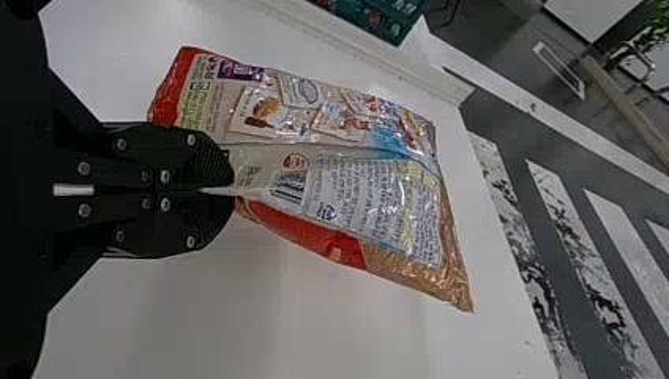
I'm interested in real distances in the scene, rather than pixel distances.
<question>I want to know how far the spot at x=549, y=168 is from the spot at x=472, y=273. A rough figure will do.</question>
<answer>Approximately 290 cm.</answer>
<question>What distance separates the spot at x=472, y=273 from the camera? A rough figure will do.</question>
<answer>Approximately 41 cm.</answer>
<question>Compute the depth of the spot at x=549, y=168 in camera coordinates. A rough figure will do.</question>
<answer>Approximately 282 cm.</answer>
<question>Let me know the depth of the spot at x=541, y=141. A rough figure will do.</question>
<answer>Approximately 310 cm.</answer>
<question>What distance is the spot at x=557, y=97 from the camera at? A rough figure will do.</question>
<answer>Approximately 438 cm.</answer>
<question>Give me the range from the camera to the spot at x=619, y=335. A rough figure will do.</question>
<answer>Approximately 189 cm.</answer>
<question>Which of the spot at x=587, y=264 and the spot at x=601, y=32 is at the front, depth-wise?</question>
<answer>The spot at x=587, y=264.</answer>
